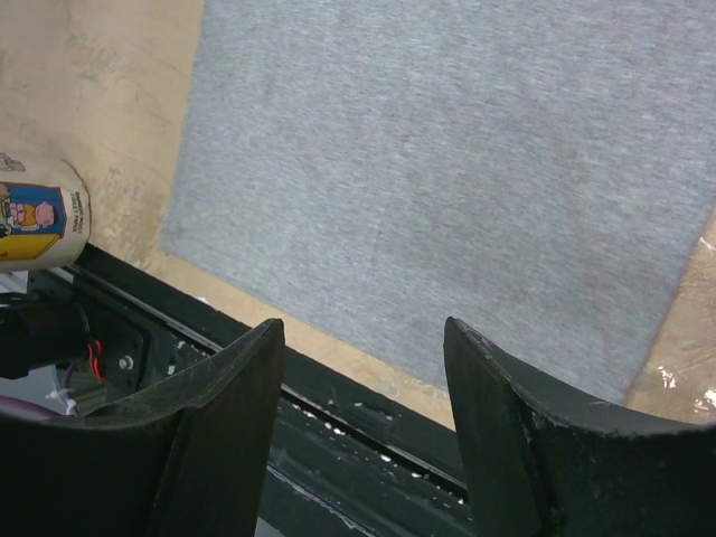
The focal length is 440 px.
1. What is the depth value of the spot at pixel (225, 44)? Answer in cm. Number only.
34.3
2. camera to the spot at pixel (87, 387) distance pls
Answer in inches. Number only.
18.7
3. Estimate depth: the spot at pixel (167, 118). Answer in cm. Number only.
38.1
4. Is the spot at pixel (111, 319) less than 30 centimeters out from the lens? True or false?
false
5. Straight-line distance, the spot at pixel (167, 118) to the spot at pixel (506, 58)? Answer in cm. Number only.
28.6
